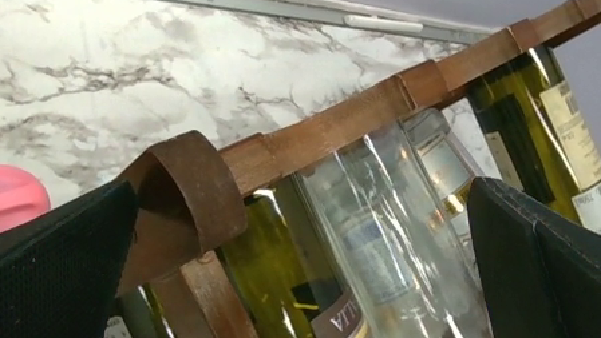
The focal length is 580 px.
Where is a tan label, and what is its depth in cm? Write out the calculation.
Location: (558, 100)
Endpoints: (551, 87), (594, 183)
Span in the image = √((594 - 551)² + (183 - 87)²) = 105 px
Actual span ≈ 7.9 cm
Depth = focal length · actual span / span in the image = 580 · 7.9 / 105 = 43.6 cm
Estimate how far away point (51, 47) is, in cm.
41.8
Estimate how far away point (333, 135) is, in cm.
21.3
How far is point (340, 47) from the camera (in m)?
0.613
